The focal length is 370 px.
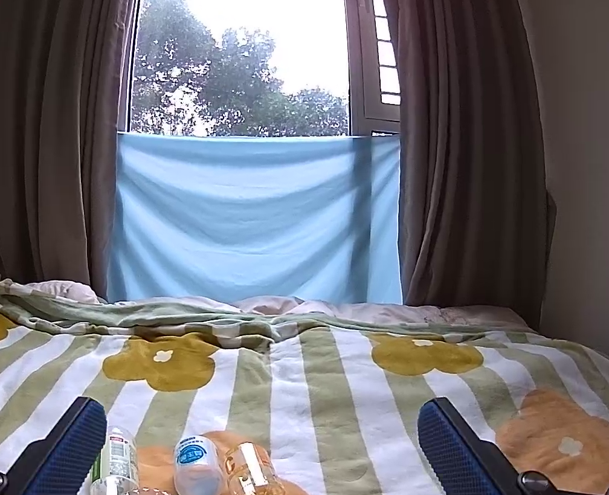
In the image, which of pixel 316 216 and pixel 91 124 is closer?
pixel 91 124

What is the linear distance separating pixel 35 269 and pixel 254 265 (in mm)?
810

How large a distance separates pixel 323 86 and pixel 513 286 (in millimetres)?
1027

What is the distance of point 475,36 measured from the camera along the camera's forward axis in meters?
1.11

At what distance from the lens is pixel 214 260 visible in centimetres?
132.6

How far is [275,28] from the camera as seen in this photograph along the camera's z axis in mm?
1301

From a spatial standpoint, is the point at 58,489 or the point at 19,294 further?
the point at 19,294

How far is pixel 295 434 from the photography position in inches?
20.21

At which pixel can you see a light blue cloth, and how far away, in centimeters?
(252, 219), 133.1 centimeters

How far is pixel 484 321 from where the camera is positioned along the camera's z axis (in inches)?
41.42

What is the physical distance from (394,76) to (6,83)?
1.48 meters

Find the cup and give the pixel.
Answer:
(252, 478)

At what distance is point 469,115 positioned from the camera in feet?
3.77

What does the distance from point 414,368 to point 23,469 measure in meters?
0.70

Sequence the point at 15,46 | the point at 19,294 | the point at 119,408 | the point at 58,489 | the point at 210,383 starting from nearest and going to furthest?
the point at 58,489
the point at 119,408
the point at 210,383
the point at 19,294
the point at 15,46

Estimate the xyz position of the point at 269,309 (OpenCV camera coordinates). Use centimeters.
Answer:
(-10.1, 17.7, 105.5)

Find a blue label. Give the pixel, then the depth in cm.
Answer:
[197, 466], 35.9 cm

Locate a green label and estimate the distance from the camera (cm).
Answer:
[115,466], 32.7 cm

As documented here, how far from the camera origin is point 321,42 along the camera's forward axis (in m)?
1.33

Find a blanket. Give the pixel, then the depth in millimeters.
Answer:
(337, 427), 535 millimeters

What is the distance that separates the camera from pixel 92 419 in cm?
9.1

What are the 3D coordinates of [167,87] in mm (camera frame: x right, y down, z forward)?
(-505, -637, 1281)
